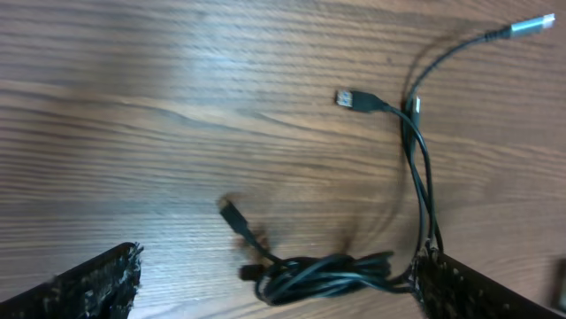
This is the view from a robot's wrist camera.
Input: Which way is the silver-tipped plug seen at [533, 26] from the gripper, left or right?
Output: right
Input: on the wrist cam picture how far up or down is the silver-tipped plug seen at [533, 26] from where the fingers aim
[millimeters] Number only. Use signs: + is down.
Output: -66
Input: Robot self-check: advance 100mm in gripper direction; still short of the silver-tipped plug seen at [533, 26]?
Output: Yep.
